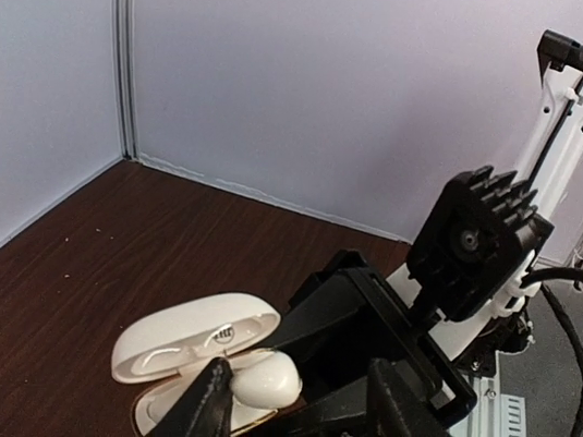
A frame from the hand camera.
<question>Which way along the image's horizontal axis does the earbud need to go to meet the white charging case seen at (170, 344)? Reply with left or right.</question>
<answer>left</answer>
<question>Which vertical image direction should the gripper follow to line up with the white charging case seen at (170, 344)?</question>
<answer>up</answer>
